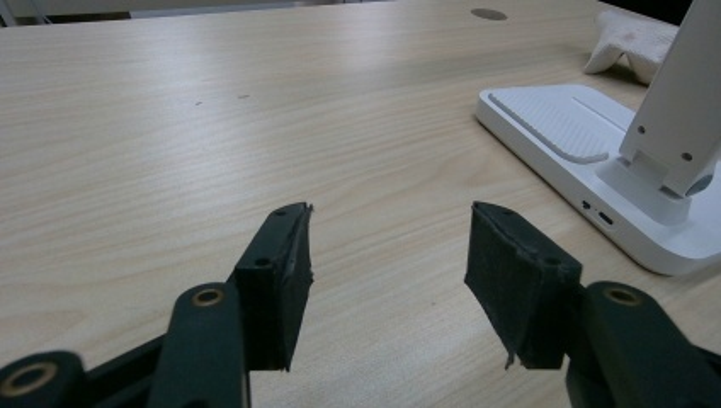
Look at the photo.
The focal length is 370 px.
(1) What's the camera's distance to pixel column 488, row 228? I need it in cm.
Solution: 9.1 centimetres.
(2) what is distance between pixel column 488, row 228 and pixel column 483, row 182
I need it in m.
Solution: 0.146 metres.
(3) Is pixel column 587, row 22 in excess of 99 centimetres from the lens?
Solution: No.
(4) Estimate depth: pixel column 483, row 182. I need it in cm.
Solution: 22.9 centimetres.
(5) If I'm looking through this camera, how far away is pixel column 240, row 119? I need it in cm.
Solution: 25.9 centimetres.
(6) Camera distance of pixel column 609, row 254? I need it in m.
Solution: 0.193 metres.
